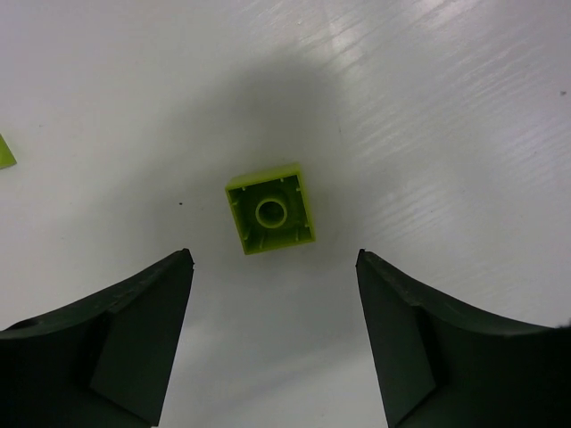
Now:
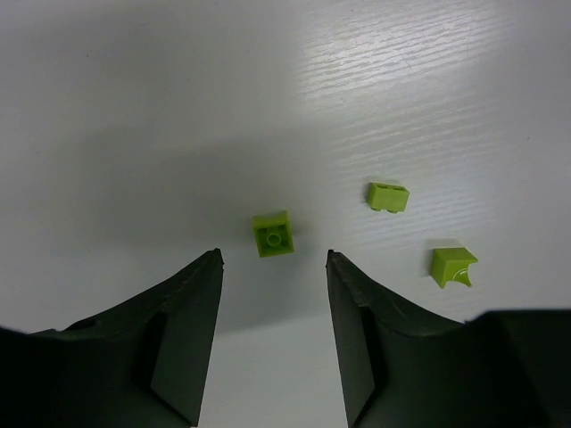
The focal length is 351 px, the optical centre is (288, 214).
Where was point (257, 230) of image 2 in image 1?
moved
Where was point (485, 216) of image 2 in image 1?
out of view
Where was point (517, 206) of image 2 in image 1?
[12, 68]
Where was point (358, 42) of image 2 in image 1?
out of view
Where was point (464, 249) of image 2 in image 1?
out of view
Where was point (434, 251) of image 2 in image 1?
out of view
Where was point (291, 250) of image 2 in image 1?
moved
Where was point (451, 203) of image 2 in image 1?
out of view
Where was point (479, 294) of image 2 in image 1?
[56, 182]
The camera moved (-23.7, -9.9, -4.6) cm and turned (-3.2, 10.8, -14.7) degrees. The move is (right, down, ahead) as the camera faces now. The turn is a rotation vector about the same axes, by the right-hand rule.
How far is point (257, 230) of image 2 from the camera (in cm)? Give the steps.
In image 1: it moved, so can't triangulate
Depth ~ 15.7 cm
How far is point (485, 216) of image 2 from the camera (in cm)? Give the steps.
In image 1: out of view, so can't triangulate
Depth ~ 17.0 cm
